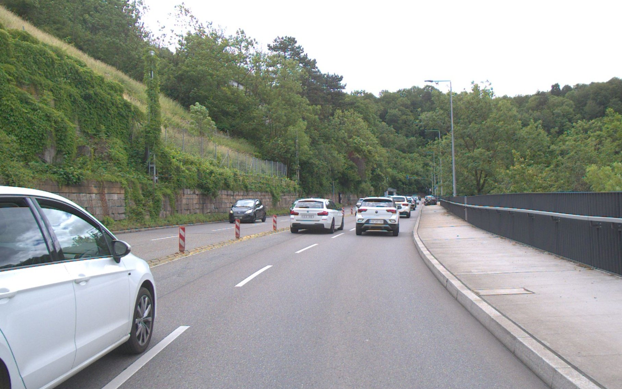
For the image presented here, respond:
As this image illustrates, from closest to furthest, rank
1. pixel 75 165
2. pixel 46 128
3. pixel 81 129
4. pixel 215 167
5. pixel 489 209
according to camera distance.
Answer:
pixel 489 209 < pixel 46 128 < pixel 75 165 < pixel 81 129 < pixel 215 167

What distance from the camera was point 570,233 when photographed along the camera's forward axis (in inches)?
438

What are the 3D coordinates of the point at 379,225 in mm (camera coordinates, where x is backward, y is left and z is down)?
(-22066, -2746, 1155)

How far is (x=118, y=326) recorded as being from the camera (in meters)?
4.78

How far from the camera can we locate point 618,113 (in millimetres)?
29101

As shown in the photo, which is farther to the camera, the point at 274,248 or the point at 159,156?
the point at 159,156

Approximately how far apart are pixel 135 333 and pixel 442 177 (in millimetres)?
45295

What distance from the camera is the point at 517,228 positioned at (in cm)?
1541

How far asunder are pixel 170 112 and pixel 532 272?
50599mm

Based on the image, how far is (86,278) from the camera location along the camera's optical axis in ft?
13.9

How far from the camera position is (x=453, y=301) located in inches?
326

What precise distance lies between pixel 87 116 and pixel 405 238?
1575 cm

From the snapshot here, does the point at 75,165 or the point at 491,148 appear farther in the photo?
the point at 491,148

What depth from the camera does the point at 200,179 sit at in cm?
3416

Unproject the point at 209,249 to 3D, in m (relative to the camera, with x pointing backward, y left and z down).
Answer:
(-16.46, 3.00, 1.55)

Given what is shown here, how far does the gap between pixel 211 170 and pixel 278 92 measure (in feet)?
103

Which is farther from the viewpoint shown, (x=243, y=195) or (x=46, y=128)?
(x=243, y=195)

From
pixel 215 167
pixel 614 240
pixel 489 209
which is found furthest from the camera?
pixel 215 167

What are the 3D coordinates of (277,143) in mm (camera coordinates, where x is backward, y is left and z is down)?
(-63414, 3823, -5549)

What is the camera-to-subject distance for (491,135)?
45.0 meters

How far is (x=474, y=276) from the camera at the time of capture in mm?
9429

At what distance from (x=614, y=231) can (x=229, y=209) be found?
103 ft

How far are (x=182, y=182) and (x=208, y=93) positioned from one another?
3827 cm
